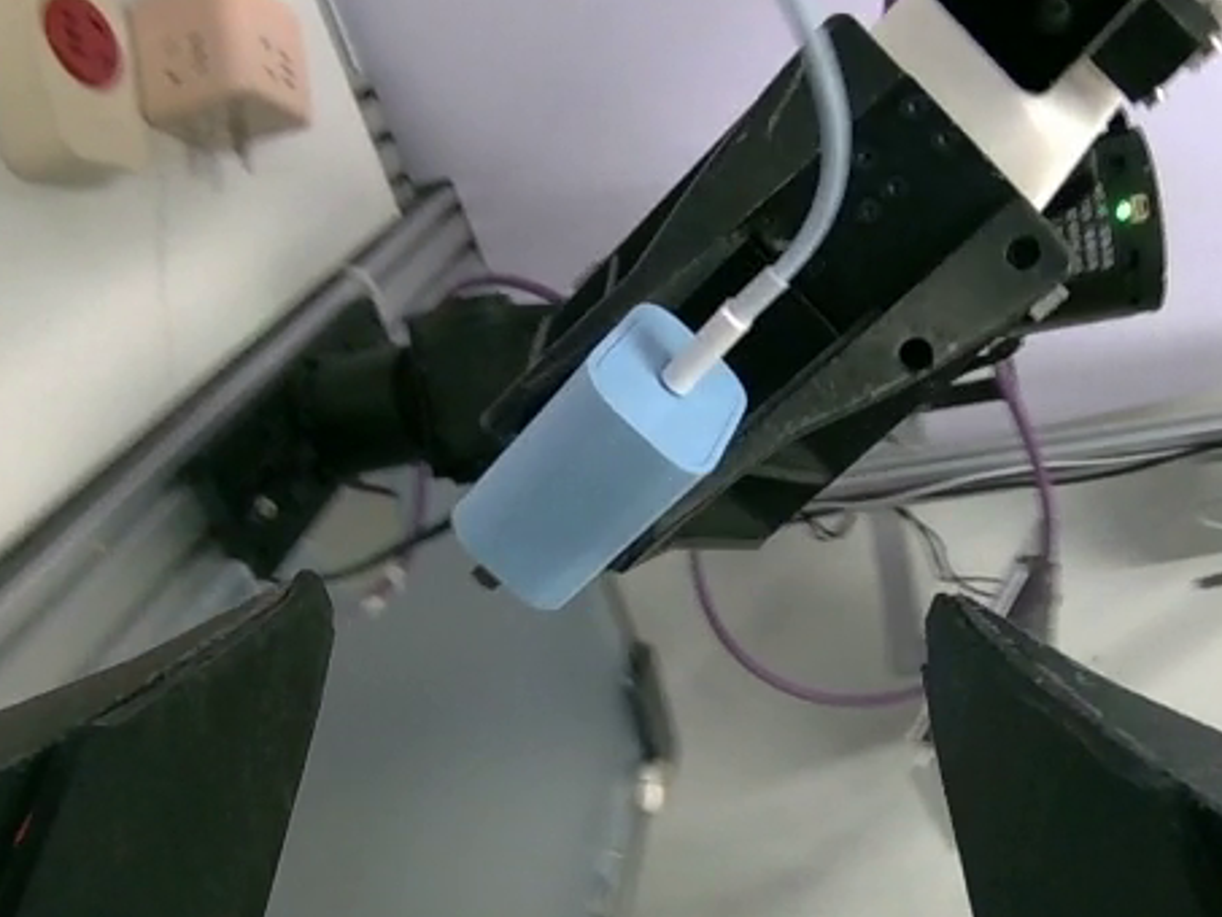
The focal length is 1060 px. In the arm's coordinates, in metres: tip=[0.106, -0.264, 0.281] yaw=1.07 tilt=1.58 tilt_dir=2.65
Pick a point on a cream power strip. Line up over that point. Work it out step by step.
Cream power strip: at (44, 17)
Spot straight below the gripper: left of the image
Gap right in the image ≈ -0.012 m (measured parallel to the ground, though from here the point appears right of the landing spot)
Gap up in the image ≈ 0.295 m
Image right, in the arm's axes = (cos(yaw), sin(yaw)) = (cos(1.07), sin(1.07)) = (0.480, 0.877)
Image up, in the arm's axes = (-sin(yaw), cos(yaw)) = (-0.877, 0.480)
Move = gap right * image right + gap up * image up = -0.012 * (0.480, 0.877) + 0.295 * (-0.877, 0.480) = (-0.264, 0.131) m
Goal = tip + move = (0.106, -0.264) + (-0.264, 0.131) = (-0.158, -0.133) m
Length of the move = sqrt((-0.264)^2 + 0.131^2) = 0.295 m
Already lined up (within 0.02 m)? 0.295 >= 0.02, so no
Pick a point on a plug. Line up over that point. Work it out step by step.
Plug: at (219, 47)
Spot straight below the gripper: left of the image
Gap right in the image ≈ 0.039 m
Gap up in the image ≈ 0.356 m
Image right, in the arm's axes = (cos(yaw), sin(yaw)) = (cos(1.07), sin(1.07)) = (0.480, 0.877)
Image up, in the arm's axes = (-sin(yaw), cos(yaw)) = (-0.877, 0.480)
Move = gap right * image right + gap up * image up = 0.039 * (0.480, 0.877) + 0.356 * (-0.877, 0.480) = (-0.293, 0.205) m
Goal = tip + move = (0.106, -0.264) + (-0.293, 0.205) = (-0.187, -0.059) m
Length of the move = sqrt((-0.293)^2 + 0.205^2) = 0.358 m
Already lined up (within 0.02 m)? 0.358 >= 0.02, so no
